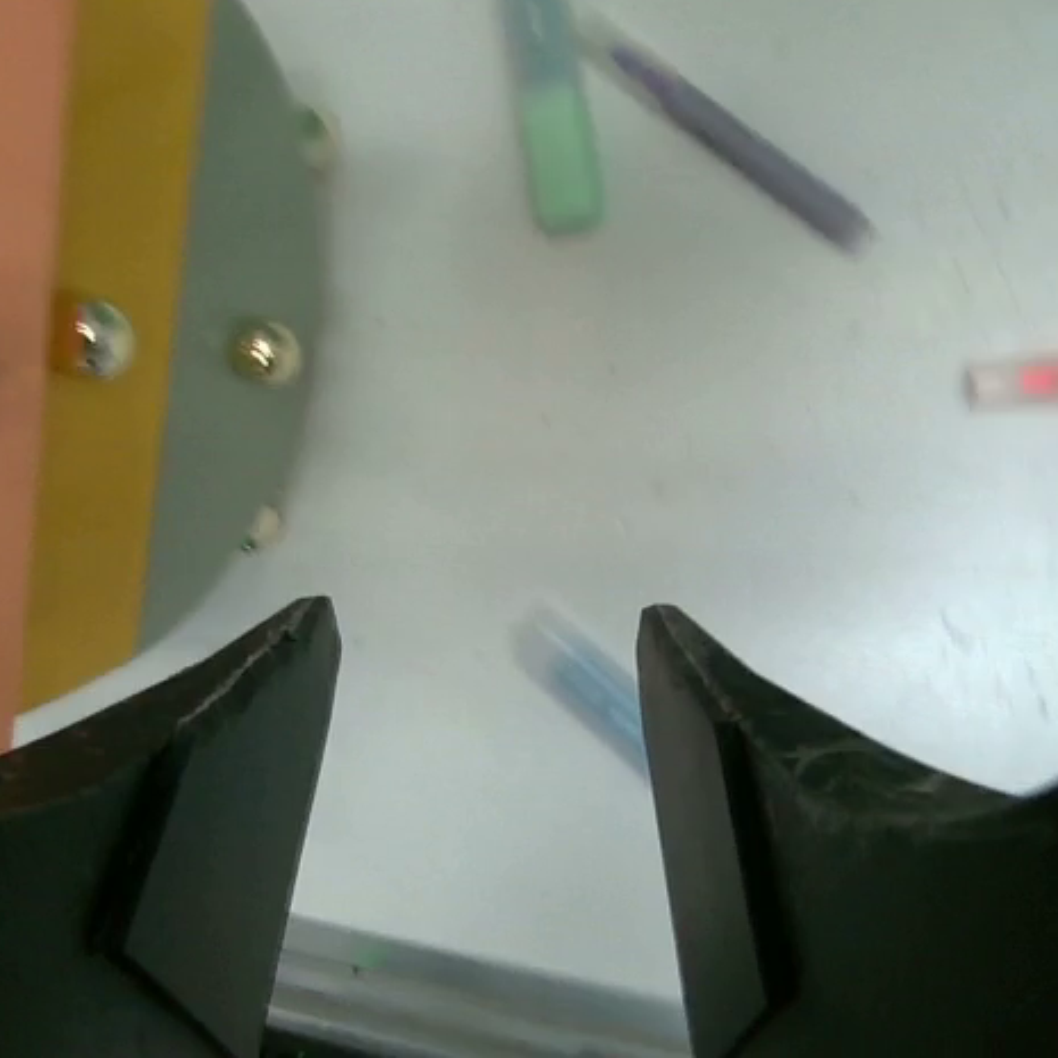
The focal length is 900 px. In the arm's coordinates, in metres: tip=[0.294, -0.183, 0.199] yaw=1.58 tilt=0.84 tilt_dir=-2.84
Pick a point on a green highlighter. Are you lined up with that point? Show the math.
Green highlighter: pixel (556, 103)
Going straight down, the gripper lands at: (658, 521)
Error right in the picture ~ -0.033 m
Error up in the picture ~ 0.143 m
Picture right, in the arm's axes = (cos(yaw), sin(yaw)) = (cos(1.58), sin(1.58)) = (-0.009, 1.000)
Picture up, in the arm's axes = (-sin(yaw), cos(yaw)) = (-1.000, -0.009)
Move = error right * picture right + error up * picture up = -0.033 * (-0.009, 1.000) + 0.143 * (-1.000, -0.009) = (-0.143, -0.034) m
New position = tip + move = (0.294, -0.183) + (-0.143, -0.034) = (0.151, -0.217) m
Distance to move = sqrt((-0.143)**2 + (-0.034)**2) = 0.147 m
Lined up (within 0.02 m)? 0.147 >= 0.02, so no
